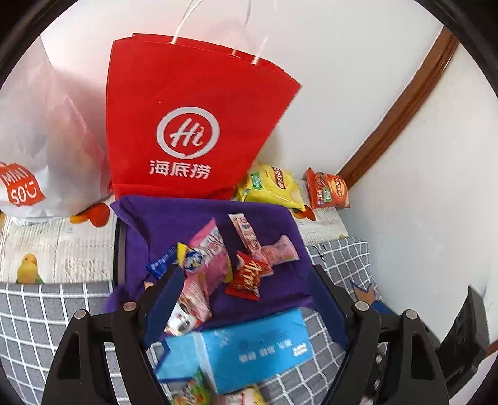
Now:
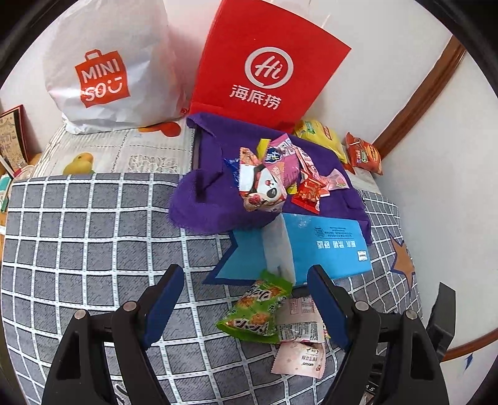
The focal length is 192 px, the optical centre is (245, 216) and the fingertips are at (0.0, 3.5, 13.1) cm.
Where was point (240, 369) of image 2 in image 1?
out of view
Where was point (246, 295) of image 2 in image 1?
[180, 394]
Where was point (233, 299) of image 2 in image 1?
[173, 393]
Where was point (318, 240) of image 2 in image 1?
[241, 354]
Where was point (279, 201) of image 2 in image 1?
[195, 329]
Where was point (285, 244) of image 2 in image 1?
[207, 364]
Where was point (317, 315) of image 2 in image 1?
out of view
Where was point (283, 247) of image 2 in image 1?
[206, 365]
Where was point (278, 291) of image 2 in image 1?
[202, 399]
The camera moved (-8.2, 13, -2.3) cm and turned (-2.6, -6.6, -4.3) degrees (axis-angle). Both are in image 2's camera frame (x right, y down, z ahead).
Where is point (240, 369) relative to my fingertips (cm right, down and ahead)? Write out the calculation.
In image 1: out of view, so can't triangulate
Depth by eye ≈ 16.1 cm
Right of the camera ≈ -0.6 cm
Down from the camera ≈ 16.8 cm
Offset = (right, down, depth) − fingertips = (-0.6, 16.8, 16.1) − (0.0, 3.5, 13.1) = (-0.6, 13.3, 3.0) cm
If I closed now, would that point be between the fingertips? no
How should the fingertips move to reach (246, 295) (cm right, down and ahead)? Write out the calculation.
In image 1: (180, 394)
Lens distortion: too large to triangulate
Depth by eye ≈ 19.3 cm
Right of the camera ≈ 0.1 cm
Down from the camera ≈ 8.4 cm
Offset = (right, down, depth) − fingertips = (0.1, 8.4, 19.3) − (0.0, 3.5, 13.1) = (0.1, 4.9, 6.2) cm
If I closed now, would that point be between the fingertips? no
